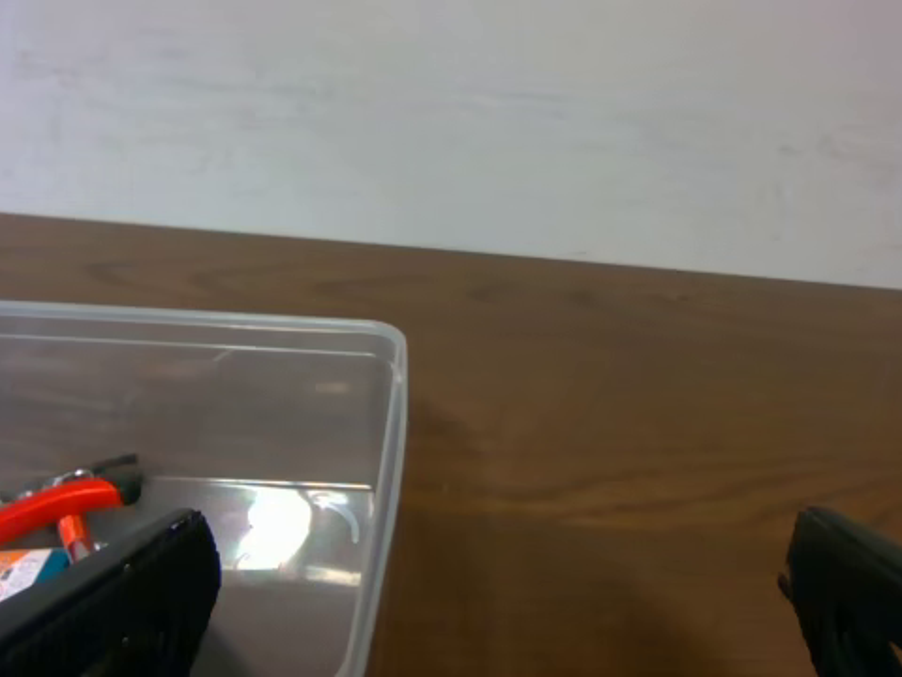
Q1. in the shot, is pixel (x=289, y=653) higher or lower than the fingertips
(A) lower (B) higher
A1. (A)

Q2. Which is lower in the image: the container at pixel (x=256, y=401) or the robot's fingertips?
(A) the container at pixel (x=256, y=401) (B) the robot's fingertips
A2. (B)

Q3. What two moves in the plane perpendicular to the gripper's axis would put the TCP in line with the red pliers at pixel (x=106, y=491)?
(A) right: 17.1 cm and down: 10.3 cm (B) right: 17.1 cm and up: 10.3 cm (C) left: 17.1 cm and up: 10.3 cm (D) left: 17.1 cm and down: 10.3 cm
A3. (D)

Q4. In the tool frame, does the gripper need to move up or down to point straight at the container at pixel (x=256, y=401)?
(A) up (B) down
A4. (B)

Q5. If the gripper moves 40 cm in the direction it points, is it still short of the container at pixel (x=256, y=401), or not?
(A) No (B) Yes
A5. (A)

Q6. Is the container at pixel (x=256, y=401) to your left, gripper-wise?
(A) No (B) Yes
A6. (B)

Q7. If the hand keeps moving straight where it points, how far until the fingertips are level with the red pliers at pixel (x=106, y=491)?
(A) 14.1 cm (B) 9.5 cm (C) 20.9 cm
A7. (A)

